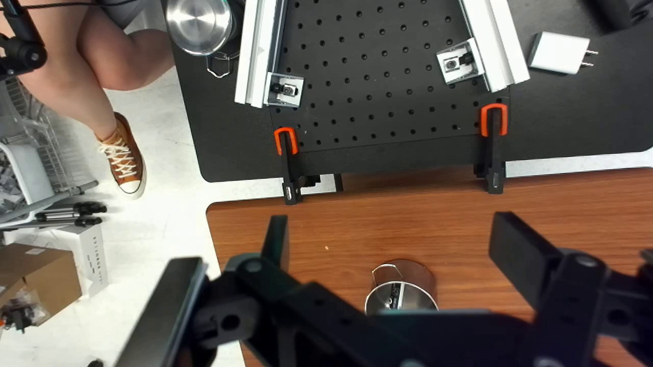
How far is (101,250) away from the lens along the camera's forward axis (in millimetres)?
1887

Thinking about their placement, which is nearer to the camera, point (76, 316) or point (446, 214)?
point (446, 214)

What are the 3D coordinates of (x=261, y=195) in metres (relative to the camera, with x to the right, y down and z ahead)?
(-0.272, 0.044, 1.552)

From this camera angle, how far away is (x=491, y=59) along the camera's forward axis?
1.392ft

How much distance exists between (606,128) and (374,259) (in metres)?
0.331

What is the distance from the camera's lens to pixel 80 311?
2097 mm

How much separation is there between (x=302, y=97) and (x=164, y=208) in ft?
4.717

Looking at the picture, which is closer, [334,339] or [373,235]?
[334,339]

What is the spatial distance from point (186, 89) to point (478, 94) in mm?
414

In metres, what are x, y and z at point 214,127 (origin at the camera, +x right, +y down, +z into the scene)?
(-0.173, -0.088, 0.577)

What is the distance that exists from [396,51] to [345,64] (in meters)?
0.067

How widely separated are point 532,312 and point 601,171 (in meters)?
0.205

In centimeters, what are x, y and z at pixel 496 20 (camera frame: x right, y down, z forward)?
(18.5, -18.0, 41.0)

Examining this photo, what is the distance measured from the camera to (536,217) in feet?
1.545

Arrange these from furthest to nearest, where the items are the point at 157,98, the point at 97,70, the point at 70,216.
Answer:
the point at 70,216 → the point at 157,98 → the point at 97,70

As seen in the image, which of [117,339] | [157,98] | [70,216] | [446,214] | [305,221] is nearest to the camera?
[446,214]

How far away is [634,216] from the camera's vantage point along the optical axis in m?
0.442

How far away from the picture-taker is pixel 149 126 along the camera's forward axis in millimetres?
1620

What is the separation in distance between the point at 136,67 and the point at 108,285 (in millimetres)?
1588

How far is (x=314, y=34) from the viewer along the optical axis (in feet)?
1.599

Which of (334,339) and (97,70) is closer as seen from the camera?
(334,339)

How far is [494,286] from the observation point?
1.687 ft

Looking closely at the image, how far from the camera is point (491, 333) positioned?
8.8 cm
